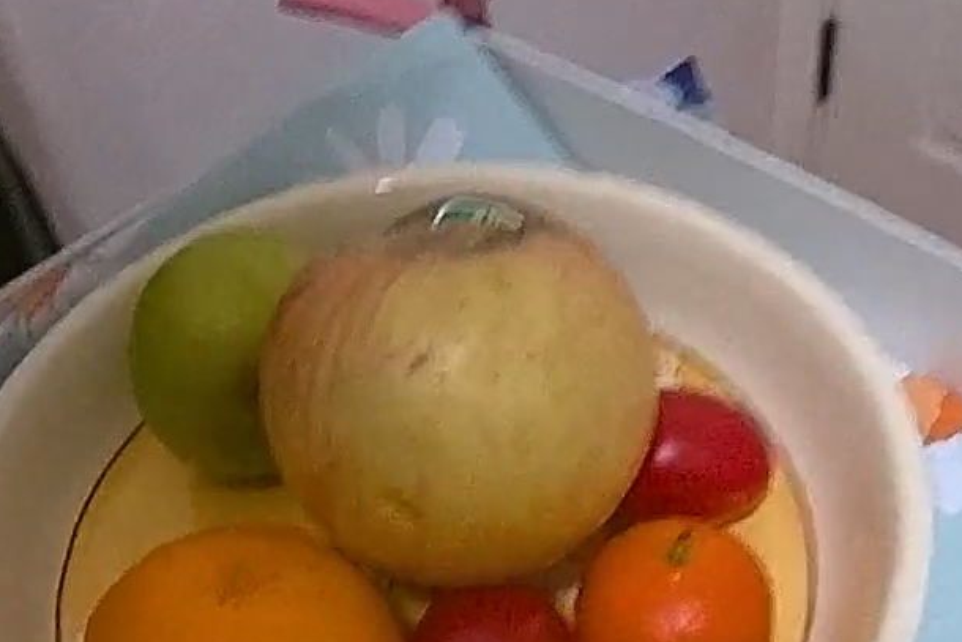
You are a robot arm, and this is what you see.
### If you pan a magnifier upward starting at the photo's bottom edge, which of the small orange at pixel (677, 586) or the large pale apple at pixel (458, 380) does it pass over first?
The small orange

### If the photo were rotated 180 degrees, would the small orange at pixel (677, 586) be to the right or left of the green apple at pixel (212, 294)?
Left

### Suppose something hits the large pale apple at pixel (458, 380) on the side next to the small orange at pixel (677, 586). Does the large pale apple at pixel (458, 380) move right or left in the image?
Left

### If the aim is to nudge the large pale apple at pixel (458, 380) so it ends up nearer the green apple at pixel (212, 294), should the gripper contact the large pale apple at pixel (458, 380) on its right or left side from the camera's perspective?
Right

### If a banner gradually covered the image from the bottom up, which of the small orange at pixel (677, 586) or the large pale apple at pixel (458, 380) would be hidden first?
The small orange

